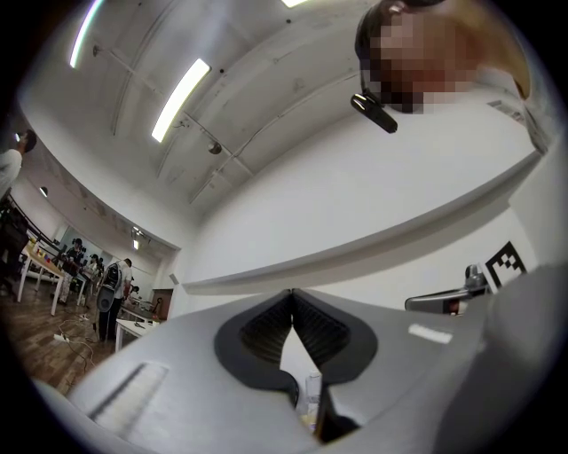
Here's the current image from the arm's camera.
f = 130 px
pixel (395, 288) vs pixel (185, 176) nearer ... pixel (395, 288)
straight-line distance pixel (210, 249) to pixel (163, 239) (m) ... 1.21
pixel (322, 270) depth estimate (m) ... 0.81
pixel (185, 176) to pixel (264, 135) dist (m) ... 1.82
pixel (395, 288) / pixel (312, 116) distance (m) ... 1.88
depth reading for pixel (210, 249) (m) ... 1.62
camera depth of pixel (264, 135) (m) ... 1.56
